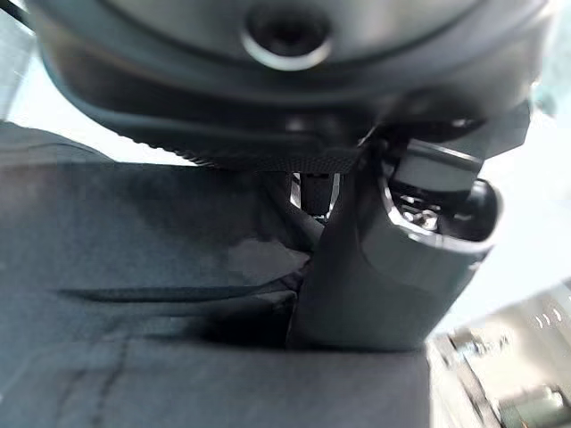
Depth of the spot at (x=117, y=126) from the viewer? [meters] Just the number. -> 0.062
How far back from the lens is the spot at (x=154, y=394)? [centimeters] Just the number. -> 6.1
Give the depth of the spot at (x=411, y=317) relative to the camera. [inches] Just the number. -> 2.7
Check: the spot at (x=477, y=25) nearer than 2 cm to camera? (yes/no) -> No.
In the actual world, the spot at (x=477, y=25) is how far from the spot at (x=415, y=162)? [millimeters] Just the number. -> 25
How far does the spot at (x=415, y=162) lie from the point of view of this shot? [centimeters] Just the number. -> 5.8
